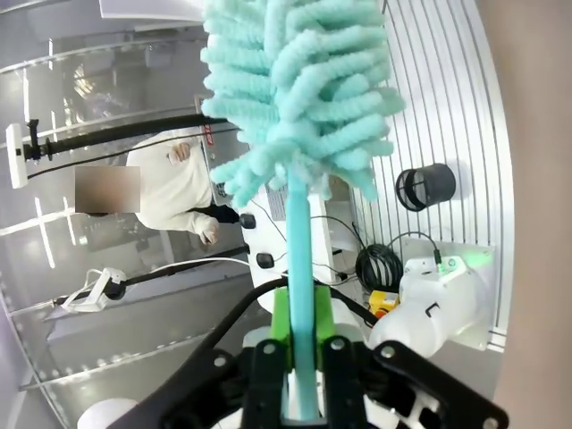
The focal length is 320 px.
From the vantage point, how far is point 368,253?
2.712ft

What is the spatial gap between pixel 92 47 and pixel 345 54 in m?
3.052

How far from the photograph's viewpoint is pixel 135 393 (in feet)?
7.208

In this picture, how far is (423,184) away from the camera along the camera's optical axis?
559 millimetres

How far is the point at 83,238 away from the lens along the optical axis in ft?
6.961

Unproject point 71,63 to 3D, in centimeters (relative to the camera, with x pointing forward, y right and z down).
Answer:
(207.3, -183.5, -135.1)

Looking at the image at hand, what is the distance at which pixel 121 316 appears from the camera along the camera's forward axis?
2262 mm

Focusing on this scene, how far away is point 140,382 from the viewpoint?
2242mm

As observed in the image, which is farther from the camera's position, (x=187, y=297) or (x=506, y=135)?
(x=187, y=297)

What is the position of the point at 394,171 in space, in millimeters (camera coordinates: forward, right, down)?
(711, 250, -116)

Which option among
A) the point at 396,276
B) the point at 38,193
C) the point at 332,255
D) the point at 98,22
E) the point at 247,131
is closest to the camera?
the point at 247,131

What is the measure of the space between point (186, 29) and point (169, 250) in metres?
2.043

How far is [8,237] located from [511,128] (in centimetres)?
285.7

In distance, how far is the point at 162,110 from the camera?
2.475 m

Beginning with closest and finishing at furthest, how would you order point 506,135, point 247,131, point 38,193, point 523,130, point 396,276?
1. point 247,131
2. point 523,130
3. point 506,135
4. point 396,276
5. point 38,193

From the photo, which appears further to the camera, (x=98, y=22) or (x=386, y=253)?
(x=98, y=22)

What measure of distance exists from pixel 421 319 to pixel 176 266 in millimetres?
959

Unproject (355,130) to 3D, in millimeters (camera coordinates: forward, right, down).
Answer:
(104, 23, -30)

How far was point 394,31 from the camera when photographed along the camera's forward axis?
589 millimetres

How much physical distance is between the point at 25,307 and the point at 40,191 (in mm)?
910

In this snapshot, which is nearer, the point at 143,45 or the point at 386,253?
the point at 386,253

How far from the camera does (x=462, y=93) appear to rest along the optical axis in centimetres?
51.1

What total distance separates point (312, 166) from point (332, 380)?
0.231 ft
